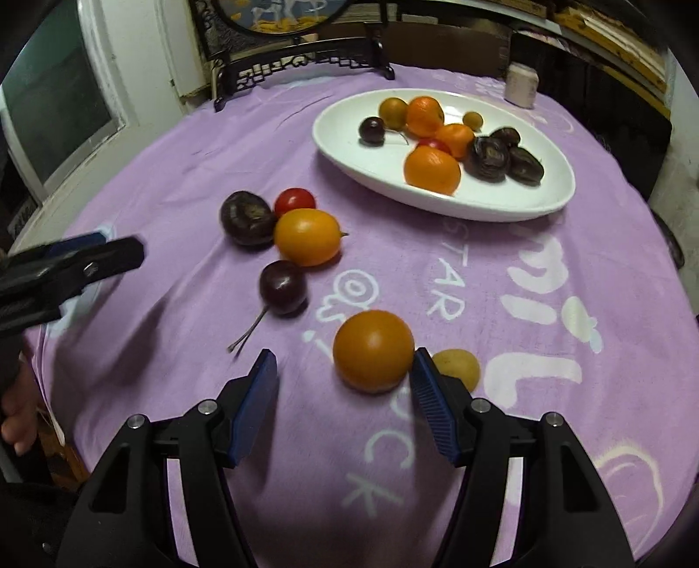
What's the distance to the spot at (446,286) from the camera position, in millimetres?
Estimated at 151 millimetres.
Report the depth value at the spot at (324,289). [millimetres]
Its depth is about 159 millimetres.
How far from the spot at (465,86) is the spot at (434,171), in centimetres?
~46.9 centimetres
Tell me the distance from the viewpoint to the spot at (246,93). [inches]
Roughly 18.8 inches.
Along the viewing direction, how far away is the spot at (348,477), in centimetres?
9.7 centimetres from the camera.
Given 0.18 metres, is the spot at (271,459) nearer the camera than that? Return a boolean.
true
